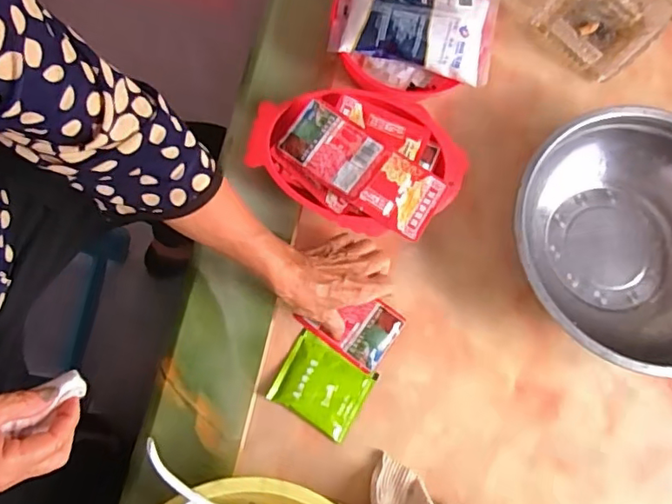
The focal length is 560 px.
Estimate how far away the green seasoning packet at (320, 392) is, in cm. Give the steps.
Endpoints: (283, 361), (360, 410)
True size ≈ 9.2 cm
Apparent size = √((360 - 283)² + (410 - 361)²) = 91 px
Distance from the camera = focal length · true size / apparent size = 560 · 9.2 / 91 = 56.6 cm
